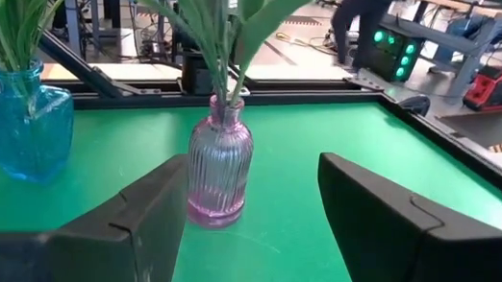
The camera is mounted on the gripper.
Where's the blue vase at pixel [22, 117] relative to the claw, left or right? left
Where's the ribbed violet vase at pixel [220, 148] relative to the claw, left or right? left
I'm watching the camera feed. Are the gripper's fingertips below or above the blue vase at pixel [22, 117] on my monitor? below
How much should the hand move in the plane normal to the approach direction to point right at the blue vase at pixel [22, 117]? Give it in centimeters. left 19.5 cm; down 4.5 cm
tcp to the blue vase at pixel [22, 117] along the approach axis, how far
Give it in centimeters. approximately 17.2 cm
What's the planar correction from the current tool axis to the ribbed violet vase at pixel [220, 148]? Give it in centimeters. left 1.2 cm; down 5.5 cm
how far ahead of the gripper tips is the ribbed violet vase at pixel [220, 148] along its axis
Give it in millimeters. approximately 129 mm
